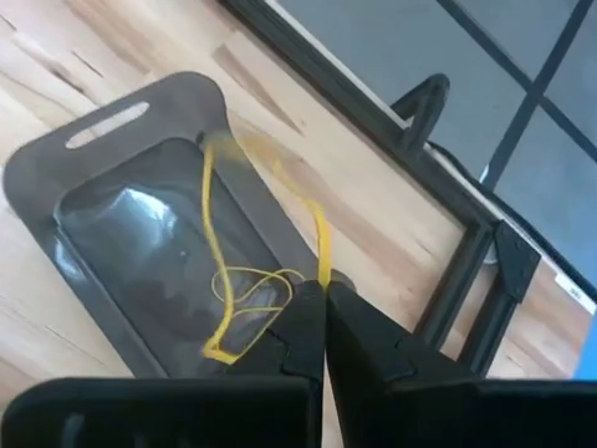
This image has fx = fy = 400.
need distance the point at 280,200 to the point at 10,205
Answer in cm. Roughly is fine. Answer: 20
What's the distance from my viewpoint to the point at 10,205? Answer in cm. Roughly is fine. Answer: 27
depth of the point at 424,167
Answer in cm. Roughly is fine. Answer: 39
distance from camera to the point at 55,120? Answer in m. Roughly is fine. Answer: 0.29
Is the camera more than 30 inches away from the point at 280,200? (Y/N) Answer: N
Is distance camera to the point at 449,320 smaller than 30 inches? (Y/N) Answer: Y
